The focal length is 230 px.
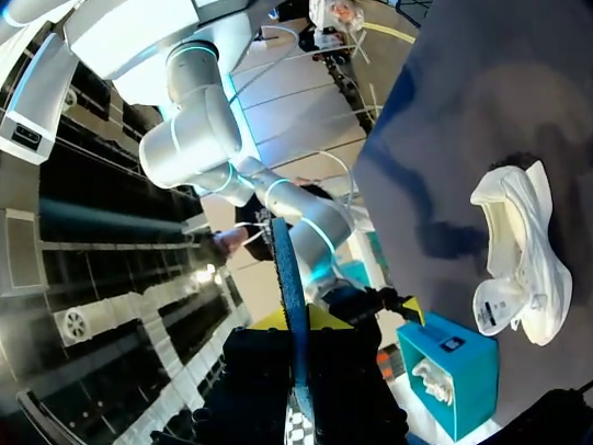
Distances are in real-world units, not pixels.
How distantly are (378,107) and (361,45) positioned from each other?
2.084ft

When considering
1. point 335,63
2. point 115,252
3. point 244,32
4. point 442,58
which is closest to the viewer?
point 442,58

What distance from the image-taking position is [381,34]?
1.237m

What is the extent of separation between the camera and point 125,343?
2708 mm

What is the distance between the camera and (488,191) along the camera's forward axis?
202 millimetres

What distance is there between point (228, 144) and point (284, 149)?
199.6 centimetres

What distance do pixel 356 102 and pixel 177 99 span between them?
2.334m

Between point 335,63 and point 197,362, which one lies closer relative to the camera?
point 335,63

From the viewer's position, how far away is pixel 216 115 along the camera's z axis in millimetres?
332

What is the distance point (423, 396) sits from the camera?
1.800 ft

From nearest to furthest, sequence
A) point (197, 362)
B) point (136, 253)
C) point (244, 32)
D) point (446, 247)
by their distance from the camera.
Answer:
point (244, 32) → point (446, 247) → point (136, 253) → point (197, 362)

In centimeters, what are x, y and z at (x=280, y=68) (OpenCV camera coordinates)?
(-20.3, -179.3, 227.3)

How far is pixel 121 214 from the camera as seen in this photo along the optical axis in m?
3.610

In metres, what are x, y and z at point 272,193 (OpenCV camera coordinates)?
(-0.063, -0.076, 0.603)

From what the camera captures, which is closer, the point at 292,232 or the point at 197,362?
the point at 292,232

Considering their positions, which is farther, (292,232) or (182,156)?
(292,232)

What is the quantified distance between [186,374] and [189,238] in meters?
3.526

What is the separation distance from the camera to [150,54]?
0.309m

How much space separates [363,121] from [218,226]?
72.34 inches

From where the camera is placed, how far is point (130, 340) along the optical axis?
2866 mm

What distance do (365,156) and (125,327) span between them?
432.9cm

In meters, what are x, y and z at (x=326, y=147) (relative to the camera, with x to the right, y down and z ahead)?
(0.300, -0.765, 2.268)

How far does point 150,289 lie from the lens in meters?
3.869
